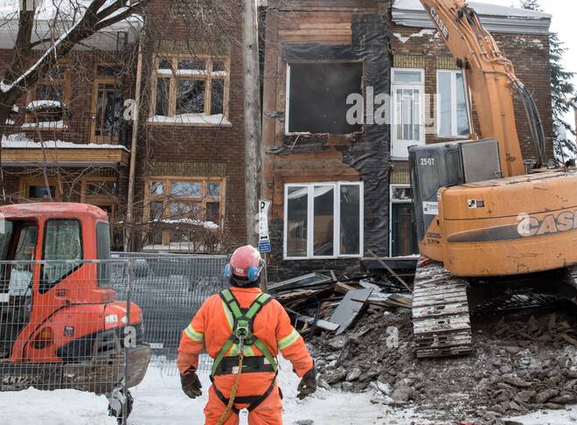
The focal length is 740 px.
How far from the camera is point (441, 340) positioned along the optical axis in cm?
900

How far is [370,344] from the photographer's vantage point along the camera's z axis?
10835 millimetres

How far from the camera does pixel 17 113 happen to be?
1349 cm

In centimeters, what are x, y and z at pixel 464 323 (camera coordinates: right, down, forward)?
(212, 134, 888)

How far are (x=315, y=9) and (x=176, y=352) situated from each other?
34.0ft

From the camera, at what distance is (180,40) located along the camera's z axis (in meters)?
16.7

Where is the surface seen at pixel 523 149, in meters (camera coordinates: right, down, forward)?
(5.71, -1.53, 17.48)

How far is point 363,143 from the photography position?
18.5 meters

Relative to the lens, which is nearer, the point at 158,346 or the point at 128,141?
the point at 158,346

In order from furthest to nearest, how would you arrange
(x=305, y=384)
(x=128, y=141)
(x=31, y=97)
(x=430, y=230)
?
(x=128, y=141)
(x=31, y=97)
(x=430, y=230)
(x=305, y=384)

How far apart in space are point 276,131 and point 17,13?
6646 millimetres

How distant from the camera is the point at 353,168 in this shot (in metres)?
18.4

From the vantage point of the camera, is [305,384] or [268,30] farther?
[268,30]

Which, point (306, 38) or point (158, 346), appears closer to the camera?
point (158, 346)

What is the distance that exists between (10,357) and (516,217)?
5.66 m

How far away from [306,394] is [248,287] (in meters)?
4.14

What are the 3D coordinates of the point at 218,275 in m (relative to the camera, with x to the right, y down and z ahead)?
(-1.06, 0.97, 12.10)

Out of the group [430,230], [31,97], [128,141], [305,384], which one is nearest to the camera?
[305,384]

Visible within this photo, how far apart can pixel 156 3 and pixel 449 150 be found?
6.91m

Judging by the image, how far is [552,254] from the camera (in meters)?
8.87

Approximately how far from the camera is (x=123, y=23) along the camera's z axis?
20.0 meters

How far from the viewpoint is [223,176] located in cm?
1973

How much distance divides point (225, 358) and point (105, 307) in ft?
10.7
